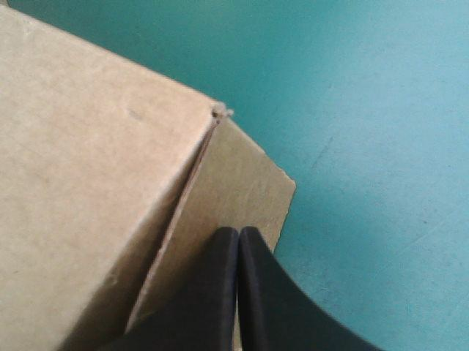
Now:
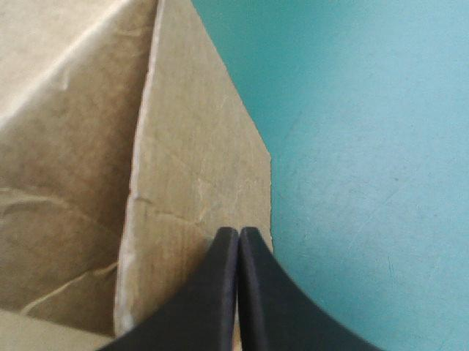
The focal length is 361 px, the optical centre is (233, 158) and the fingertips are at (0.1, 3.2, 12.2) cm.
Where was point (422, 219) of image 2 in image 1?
[446, 266]
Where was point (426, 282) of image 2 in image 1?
[441, 327]
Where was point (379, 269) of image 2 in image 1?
[397, 310]
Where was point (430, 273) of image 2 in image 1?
[446, 320]
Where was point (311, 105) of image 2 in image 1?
[343, 133]
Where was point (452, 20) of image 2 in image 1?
out of view
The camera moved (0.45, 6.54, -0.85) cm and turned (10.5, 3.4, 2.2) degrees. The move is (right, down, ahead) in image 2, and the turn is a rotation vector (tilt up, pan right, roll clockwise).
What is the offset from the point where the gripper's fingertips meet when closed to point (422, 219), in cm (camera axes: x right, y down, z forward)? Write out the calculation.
Same point in image 1: (446, 266)
Lens distortion: small
With the camera's turn undone = (446, 266) rotated by (-10.5, -3.4, -2.2) degrees = (437, 329)
Disparity in y = 329 − 219 = 110 px
Pixels from centre = 329 − 158 = 171 px
Depth = (focal length × move down − pixels from centre × move ahead) ÷ disparity = (361 × 6.54 − 171 × (-0.85)) ÷ 110 = (2360.94 − (-145.35)) ÷ 110 = 2506.29 ÷ 110 = 22.8 cm
Right of the camera ≈ 11.8 cm
Down from the camera ≈ 3.8 cm
Offset = (right, down, depth) − fingertips = (11.8, 3.8, 22.8) − (0.1, 3.2, 12.2) = (11.7, 0.6, 10.6) cm
Between the fingers? no
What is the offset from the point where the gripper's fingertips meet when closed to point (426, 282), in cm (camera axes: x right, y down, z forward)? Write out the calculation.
Same point in image 1: (441, 327)
Lens distortion: small
With the camera's turn undone = (441, 327) rotated by (-10.5, -3.4, -2.2) degrees = (442, 400)
Disparity in y = 400 − 282 = 118 px
Pixels from centre = 400 − 158 = 242 px
Depth = (focal length × move down − pixels from centre × move ahead) ÷ disparity = (361 × 6.54 − 242 × (-0.85)) ÷ 118 = (2360.94 − (-205.7)) ÷ 118 = 2566.64 ÷ 118 = 21.8 cm
Right of the camera ≈ 11.5 cm
Down from the camera ≈ 7.4 cm
Offset = (right, down, depth) − fingertips = (11.5, 7.4, 21.8) − (0.1, 3.2, 12.2) = (11.4, 4.2, 9.6) cm
Between the fingers? no
